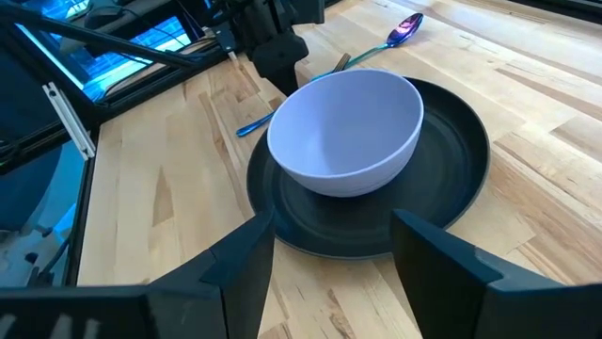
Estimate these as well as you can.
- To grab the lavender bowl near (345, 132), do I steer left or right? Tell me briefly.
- The lavender bowl near (345, 132)? right.
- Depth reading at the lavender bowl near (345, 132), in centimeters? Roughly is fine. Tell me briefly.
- The depth is 37 cm.
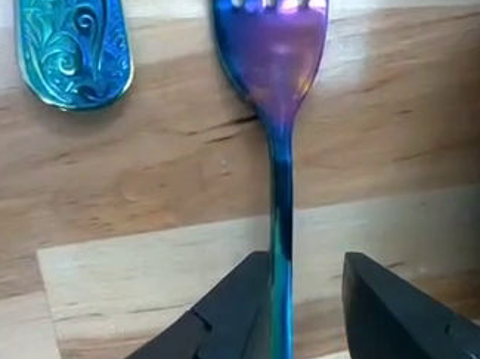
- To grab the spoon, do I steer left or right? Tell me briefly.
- The spoon? left.
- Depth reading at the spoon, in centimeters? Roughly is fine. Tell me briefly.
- The depth is 9 cm.
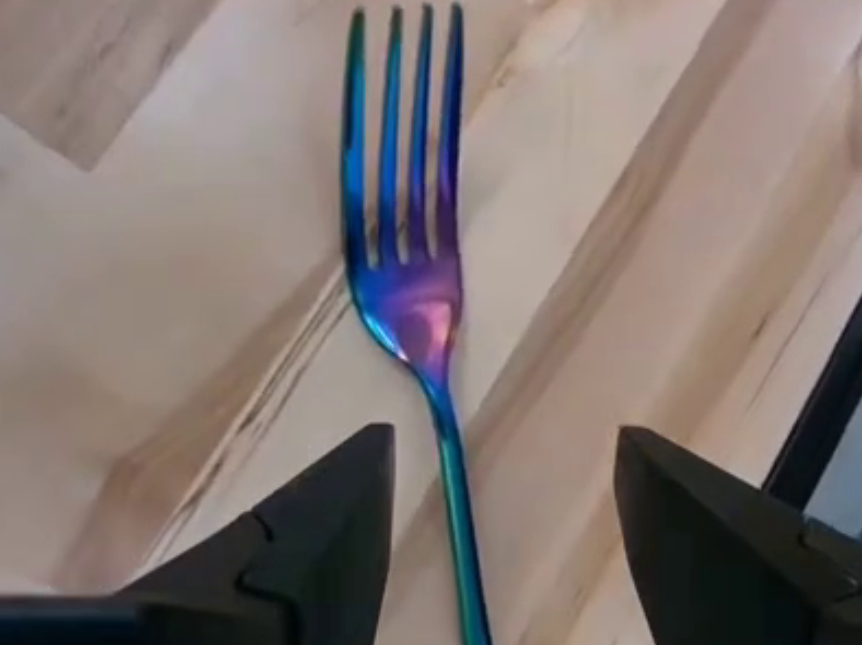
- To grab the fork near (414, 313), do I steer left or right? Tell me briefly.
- The fork near (414, 313)? left.
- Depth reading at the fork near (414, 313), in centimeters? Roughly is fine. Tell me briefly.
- The depth is 15 cm.
